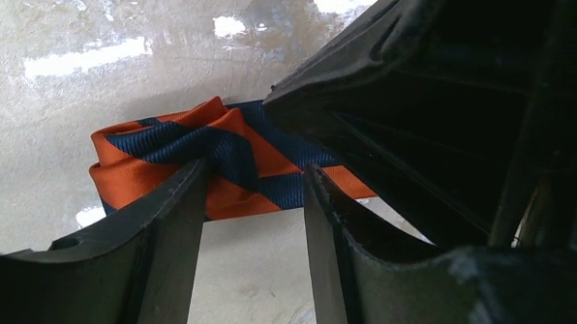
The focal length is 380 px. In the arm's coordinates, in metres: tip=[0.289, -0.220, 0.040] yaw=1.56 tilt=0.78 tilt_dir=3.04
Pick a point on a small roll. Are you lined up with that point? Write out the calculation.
Small roll: pixel (183, 149)
Spot straight below the gripper: (254, 168)
Error right in the image: about -0.027 m
Error up in the image: about 0.010 m
Image right, in the arm's axes = (cos(yaw), sin(yaw)) = (cos(1.56), sin(1.56)) = (0.011, 1.000)
Image up, in the arm's axes = (-sin(yaw), cos(yaw)) = (-1.000, 0.011)
Move = error right * image right + error up * image up = -0.027 * (0.011, 1.000) + 0.010 * (-1.000, 0.011) = (-0.010, -0.027) m
New position = tip + move = (0.289, -0.220) + (-0.010, -0.027) = (0.279, -0.247) m
Length of the move = sqrt((-0.010)^2 + (-0.027)^2) = 0.029 m
Lined up (within 0.02 m)? 0.029 >= 0.02, so no
